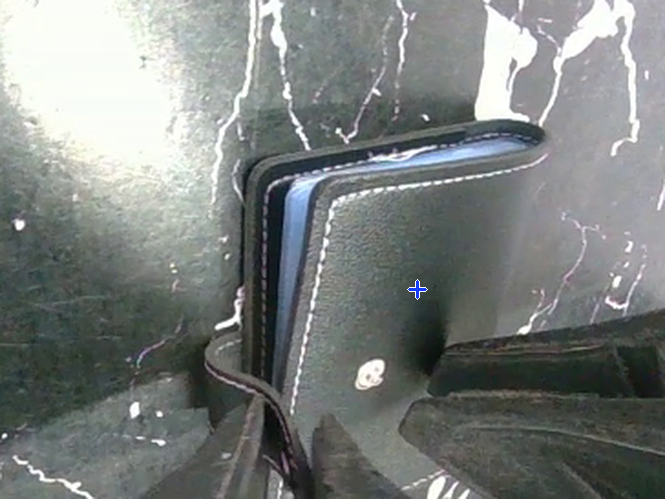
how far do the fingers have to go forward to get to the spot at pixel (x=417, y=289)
0.034 meters

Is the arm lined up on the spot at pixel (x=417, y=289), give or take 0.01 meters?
No

